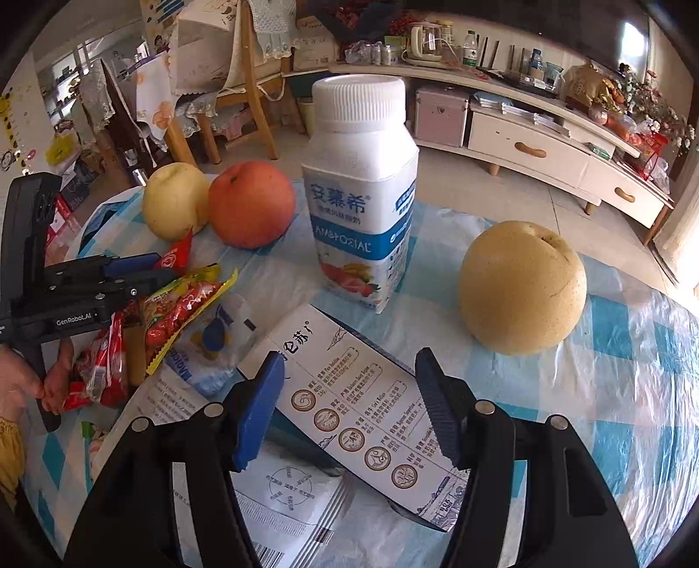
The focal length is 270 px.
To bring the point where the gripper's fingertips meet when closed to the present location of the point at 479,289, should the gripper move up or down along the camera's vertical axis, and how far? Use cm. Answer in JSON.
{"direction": "up", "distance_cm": 3.7}

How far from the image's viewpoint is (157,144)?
0.98m

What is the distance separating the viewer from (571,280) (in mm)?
97

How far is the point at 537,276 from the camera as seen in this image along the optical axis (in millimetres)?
104

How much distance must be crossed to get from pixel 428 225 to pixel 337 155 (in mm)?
141

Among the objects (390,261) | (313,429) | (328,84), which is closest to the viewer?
(328,84)

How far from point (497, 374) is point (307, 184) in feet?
0.50

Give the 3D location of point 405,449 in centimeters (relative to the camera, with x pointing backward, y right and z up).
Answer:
(-11.5, 2.7, -7.9)

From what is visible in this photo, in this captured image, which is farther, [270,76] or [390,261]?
[270,76]

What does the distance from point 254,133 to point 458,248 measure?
174.9 cm

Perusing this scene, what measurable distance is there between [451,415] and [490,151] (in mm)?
1192

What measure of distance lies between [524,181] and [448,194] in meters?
0.48

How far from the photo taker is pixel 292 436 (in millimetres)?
134

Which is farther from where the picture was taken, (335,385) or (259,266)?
(259,266)

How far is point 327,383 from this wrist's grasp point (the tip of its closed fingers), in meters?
0.02

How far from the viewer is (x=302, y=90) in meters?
1.12

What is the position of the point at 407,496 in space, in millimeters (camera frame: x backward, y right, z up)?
(-101, 27, -101)

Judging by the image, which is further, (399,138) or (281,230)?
(281,230)

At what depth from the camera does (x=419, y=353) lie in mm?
113

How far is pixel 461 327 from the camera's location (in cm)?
16.5

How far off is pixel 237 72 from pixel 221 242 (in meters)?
1.19

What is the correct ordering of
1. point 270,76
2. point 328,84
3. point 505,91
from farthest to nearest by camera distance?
point 270,76 → point 505,91 → point 328,84

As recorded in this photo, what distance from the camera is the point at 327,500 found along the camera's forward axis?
104mm

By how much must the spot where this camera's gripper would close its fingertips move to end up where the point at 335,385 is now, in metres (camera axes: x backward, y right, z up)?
(-0.008, -0.009, -0.015)

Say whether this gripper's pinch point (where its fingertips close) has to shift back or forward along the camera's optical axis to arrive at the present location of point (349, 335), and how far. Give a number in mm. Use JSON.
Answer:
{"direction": "forward", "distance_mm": 25}

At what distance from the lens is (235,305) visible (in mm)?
167

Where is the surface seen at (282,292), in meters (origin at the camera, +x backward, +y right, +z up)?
(-0.192, -0.050, -0.003)
